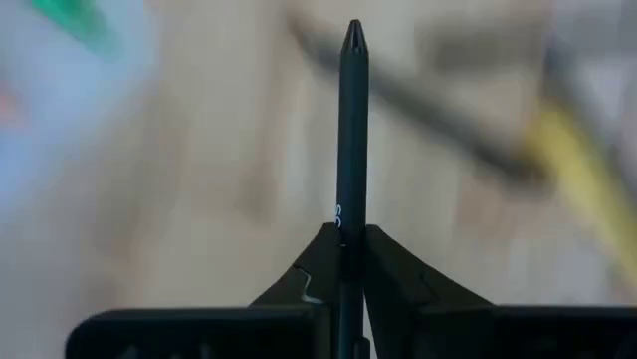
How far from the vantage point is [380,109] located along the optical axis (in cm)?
16.0

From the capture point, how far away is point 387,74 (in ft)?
0.532

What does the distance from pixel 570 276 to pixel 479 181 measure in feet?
0.243

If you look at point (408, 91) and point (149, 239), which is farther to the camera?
point (408, 91)

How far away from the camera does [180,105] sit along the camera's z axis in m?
0.142

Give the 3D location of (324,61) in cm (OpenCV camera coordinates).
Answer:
(0.2, -5.9, 15.7)

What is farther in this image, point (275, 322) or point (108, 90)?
point (108, 90)

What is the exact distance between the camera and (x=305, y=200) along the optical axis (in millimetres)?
149

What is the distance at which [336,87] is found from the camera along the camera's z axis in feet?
0.514

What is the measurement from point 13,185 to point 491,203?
0.705 ft

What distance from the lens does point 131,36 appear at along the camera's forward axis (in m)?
0.141

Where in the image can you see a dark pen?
[350, 130]

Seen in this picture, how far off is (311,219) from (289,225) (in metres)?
0.010

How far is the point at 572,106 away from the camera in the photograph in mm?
183

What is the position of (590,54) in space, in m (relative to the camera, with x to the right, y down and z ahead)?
(0.159, -0.076, 0.188)

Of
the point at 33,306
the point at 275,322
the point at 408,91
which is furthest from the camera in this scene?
the point at 408,91

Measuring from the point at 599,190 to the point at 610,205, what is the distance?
0.011 metres

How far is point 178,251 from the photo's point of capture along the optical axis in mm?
137
